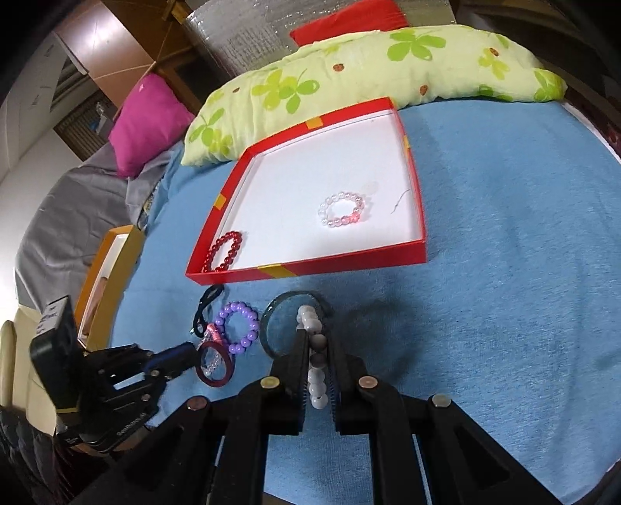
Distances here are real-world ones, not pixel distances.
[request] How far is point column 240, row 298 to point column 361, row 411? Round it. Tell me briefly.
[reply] Somewhere around 0.19 m.
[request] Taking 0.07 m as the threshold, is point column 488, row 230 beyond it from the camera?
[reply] Yes.
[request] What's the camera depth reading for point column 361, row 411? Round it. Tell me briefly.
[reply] Estimated at 0.07 m.
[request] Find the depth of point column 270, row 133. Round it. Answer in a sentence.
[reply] I'd estimate 0.38 m.
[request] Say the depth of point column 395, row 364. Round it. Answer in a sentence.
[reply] That's 0.15 m.
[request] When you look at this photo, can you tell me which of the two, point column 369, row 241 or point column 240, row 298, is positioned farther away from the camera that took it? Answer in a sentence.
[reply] Point column 240, row 298 lies farther out.
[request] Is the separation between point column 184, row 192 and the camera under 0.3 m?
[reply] No.
